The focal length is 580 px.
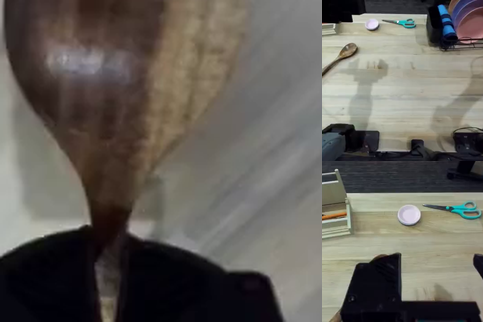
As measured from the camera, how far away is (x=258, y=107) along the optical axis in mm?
216

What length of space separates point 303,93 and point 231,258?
0.249ft

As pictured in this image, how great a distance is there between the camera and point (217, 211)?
9.26 inches

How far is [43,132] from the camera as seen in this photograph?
21.3cm

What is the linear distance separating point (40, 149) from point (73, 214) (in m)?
0.031

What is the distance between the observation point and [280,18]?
201mm

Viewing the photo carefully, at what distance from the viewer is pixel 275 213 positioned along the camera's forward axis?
0.238 m

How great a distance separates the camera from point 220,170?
22.7 cm

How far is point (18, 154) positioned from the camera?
0.216 m

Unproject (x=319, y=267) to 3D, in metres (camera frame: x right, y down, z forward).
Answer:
(0.068, 0.046, 0.253)

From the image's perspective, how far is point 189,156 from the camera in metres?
0.223

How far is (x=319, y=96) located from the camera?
216 millimetres

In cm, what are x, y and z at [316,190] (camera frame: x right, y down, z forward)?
(6.1, 1.2, 23.5)

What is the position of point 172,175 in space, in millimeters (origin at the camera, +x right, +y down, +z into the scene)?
(4, 6, 226)
